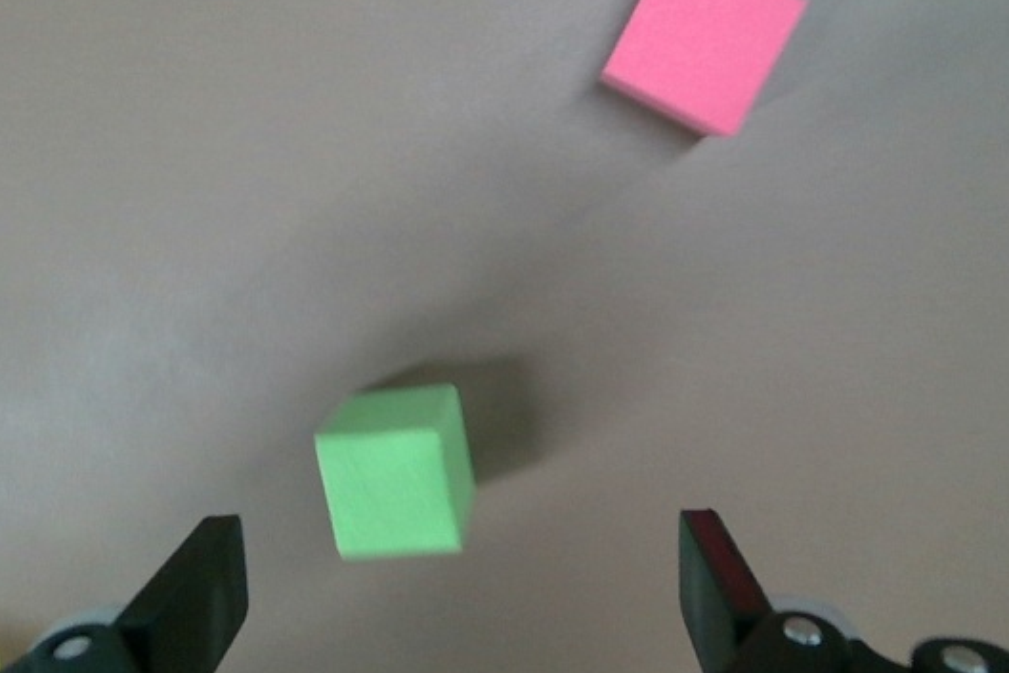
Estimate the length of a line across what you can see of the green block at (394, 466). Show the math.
Actual span ≈ 8.5 cm
Edges: (386, 389), (405, 556)
Span in the image = √((405 − 386)² + (556 − 389)²) = 168 px
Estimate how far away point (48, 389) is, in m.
0.42
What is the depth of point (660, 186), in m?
0.37
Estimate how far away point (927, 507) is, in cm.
38.2
